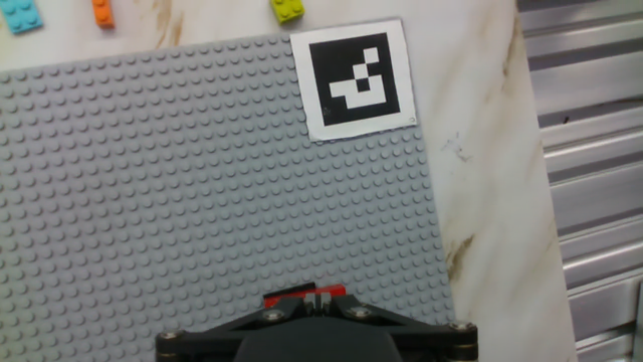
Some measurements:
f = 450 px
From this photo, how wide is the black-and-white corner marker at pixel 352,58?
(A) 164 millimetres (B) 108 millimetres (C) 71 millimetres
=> (C)
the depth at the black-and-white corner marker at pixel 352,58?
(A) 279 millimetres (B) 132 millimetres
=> (A)
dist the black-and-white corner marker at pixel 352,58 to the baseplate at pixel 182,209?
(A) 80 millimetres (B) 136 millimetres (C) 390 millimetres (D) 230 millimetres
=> (B)
